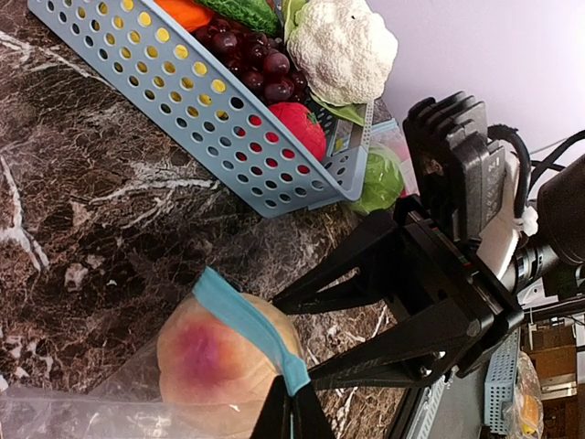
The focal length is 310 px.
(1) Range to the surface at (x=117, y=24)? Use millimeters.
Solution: About 142 millimeters from the camera.
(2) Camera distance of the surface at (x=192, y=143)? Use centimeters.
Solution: Its depth is about 20.8 centimeters.
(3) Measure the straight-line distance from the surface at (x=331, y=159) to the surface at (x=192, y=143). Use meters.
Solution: ~0.113 meters
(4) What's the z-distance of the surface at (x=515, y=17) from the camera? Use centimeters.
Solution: I'd estimate 41.5 centimeters.
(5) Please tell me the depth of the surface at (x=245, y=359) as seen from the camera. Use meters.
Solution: Approximately 0.112 meters.
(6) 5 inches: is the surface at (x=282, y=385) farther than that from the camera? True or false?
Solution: false
